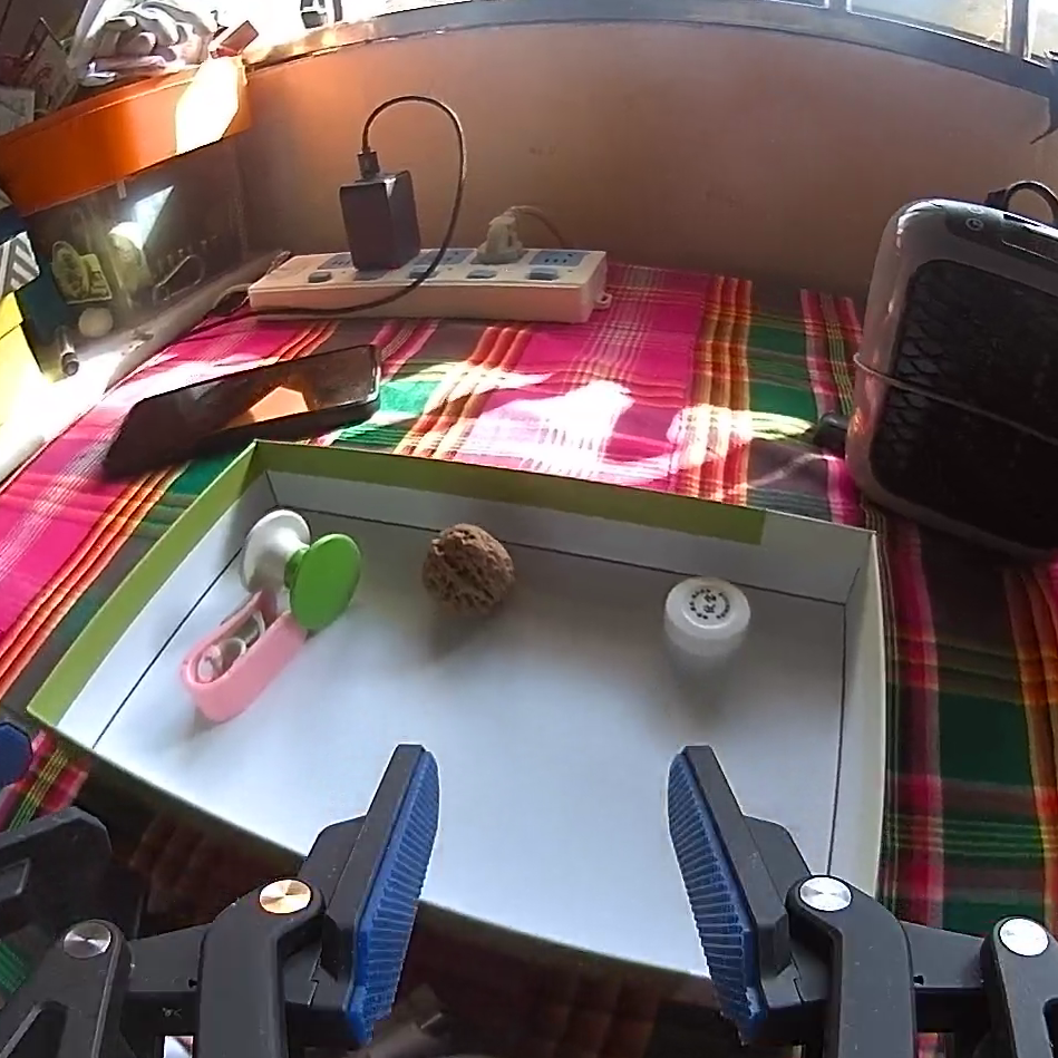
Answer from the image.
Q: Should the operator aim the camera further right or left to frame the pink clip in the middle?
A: left
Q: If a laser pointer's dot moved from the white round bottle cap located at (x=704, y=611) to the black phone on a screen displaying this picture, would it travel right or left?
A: left
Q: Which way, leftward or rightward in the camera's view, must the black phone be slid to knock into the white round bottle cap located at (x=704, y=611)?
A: rightward
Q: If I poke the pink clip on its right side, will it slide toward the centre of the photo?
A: no
